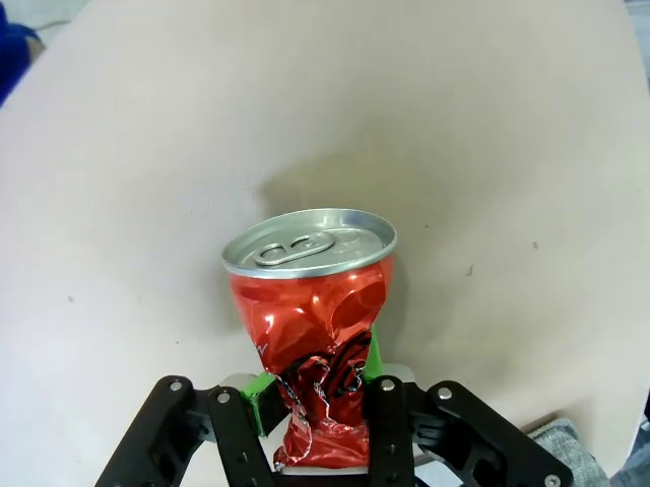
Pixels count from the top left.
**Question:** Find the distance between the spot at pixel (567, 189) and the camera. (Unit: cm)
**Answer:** Approximately 13.9 cm

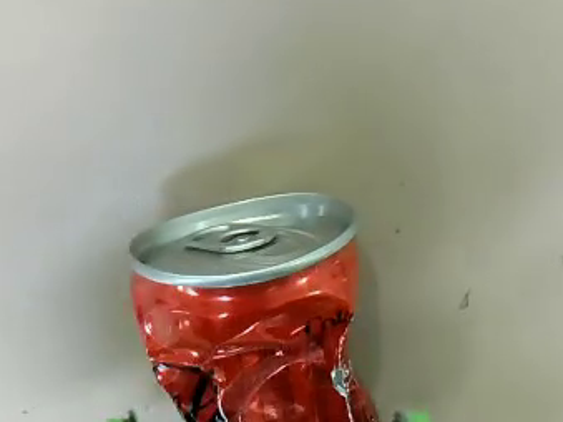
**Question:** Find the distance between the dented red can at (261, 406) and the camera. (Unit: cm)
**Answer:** Approximately 13.0 cm

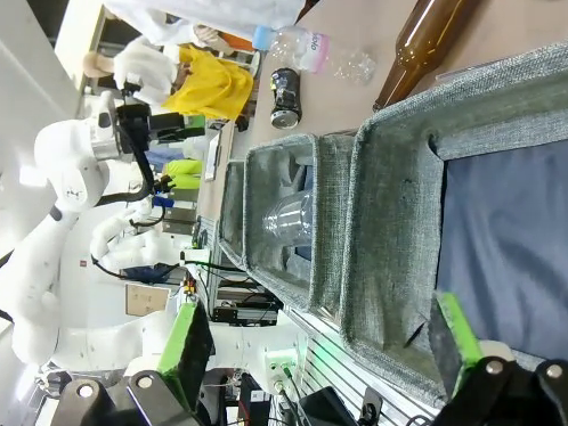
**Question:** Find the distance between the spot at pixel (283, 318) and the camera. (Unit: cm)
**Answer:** Approximately 113.2 cm

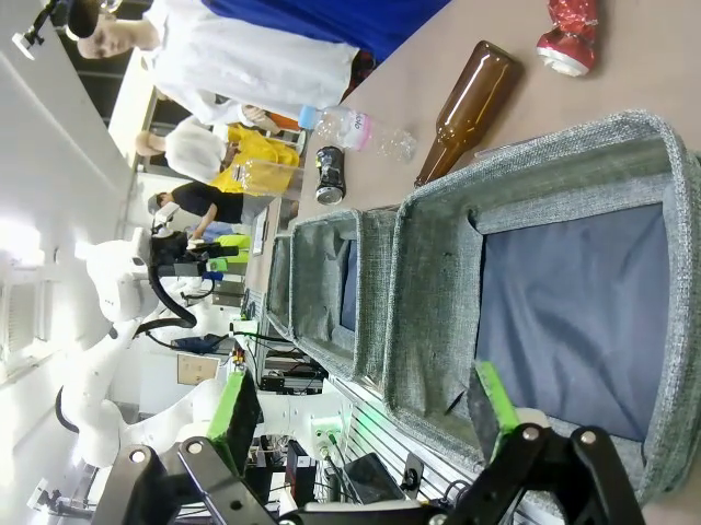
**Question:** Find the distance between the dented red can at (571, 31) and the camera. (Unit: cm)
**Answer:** Approximately 25.0 cm

